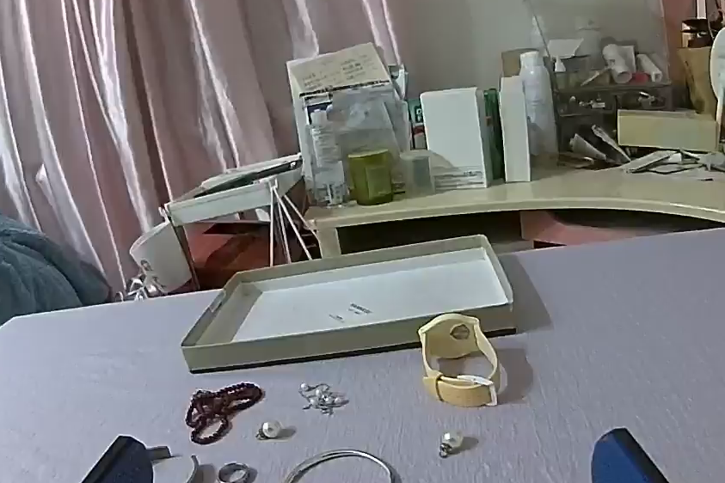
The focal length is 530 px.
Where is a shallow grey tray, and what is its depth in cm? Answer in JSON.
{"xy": [371, 299], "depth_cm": 54.6}
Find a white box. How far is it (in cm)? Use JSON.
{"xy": [452, 113], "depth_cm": 92.9}
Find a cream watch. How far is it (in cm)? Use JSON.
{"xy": [448, 338], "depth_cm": 39.8}
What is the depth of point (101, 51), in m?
1.086
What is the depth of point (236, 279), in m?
0.612
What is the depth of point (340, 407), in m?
0.377
